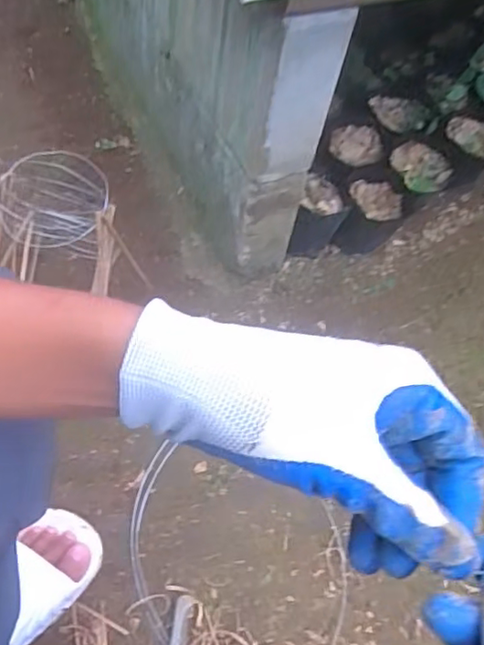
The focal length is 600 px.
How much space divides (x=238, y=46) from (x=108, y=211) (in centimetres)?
23.3

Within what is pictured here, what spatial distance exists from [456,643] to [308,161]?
1.840 ft

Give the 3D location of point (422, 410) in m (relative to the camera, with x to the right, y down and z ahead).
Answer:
(0.070, 0.037, 0.258)

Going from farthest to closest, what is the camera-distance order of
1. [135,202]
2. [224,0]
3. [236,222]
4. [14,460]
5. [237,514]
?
[135,202] → [236,222] → [237,514] → [224,0] → [14,460]

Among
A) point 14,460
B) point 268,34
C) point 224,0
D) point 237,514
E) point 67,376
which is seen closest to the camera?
point 67,376

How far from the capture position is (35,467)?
368mm

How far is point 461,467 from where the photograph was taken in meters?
0.267

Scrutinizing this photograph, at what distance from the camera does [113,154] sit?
1.003 metres

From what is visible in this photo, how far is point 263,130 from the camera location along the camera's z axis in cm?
65.9

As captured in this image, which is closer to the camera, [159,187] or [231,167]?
[231,167]

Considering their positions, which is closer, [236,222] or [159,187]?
[236,222]

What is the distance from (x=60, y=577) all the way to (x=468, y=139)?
0.809 metres

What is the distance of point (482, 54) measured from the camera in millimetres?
944

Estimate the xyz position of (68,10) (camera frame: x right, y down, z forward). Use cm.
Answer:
(-35.3, -61.7, 118.4)

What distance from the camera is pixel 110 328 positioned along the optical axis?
0.804 feet

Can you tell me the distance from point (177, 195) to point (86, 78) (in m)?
0.335

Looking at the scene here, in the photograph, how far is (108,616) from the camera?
0.643 meters

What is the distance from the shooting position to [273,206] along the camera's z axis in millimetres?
754

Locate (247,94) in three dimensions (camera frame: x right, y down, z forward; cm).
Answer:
(-0.2, -24.4, 67.0)

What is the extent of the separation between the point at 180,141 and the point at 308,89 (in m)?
0.348

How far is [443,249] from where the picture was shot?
0.952m

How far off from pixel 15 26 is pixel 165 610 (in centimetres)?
108.8

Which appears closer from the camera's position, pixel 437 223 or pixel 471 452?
pixel 471 452
